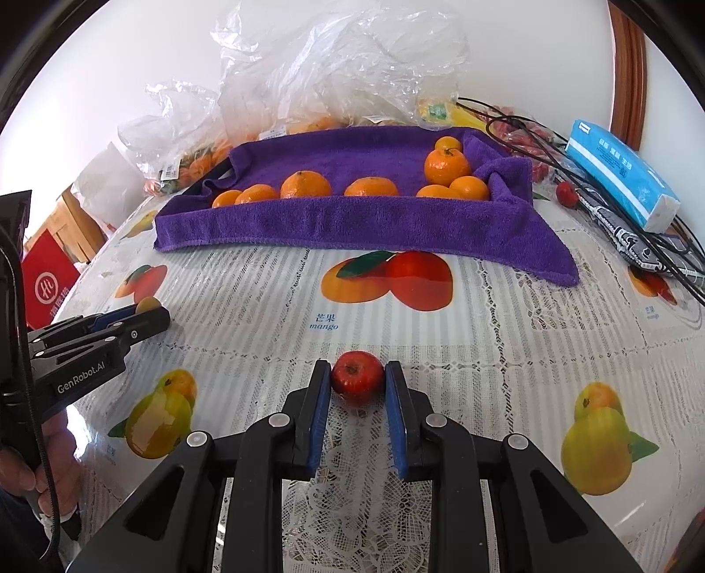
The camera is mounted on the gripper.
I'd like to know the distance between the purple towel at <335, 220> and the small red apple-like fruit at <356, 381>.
11.7 cm

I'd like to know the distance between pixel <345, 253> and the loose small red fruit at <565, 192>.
23.8 cm

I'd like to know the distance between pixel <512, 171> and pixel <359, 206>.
13.5 cm

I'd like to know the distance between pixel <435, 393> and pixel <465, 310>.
5.4 cm

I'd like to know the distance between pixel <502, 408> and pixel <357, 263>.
12.7 cm

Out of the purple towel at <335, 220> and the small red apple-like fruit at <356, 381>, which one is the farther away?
the purple towel

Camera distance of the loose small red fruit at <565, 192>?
20.4 cm

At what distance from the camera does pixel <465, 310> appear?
14.8 cm

